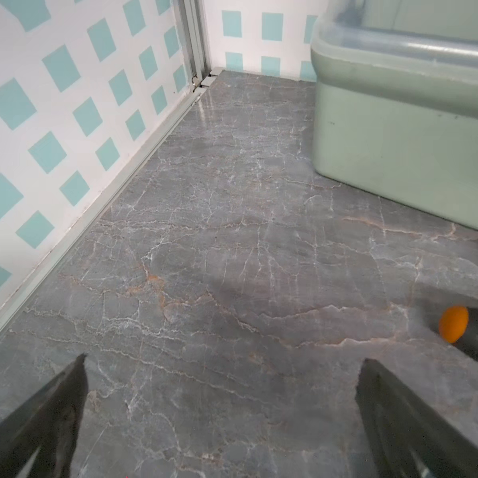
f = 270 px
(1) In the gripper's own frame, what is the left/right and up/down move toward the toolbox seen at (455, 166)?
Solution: Right: 14.8 centimetres; up: 4.7 centimetres.
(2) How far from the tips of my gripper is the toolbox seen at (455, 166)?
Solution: About 18.8 centimetres.
